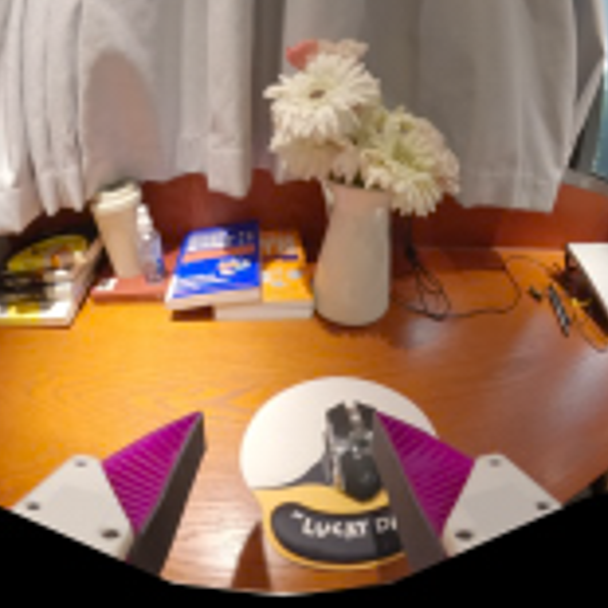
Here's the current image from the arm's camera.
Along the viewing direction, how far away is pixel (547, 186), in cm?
About 51.5 centimeters.
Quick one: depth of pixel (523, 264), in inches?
About 27.9 inches.
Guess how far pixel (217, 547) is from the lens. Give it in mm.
About 268 millimeters.
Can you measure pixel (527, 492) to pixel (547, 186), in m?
About 0.666 meters.
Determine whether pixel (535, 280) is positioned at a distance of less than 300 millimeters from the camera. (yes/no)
No.
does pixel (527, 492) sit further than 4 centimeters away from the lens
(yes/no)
Yes.
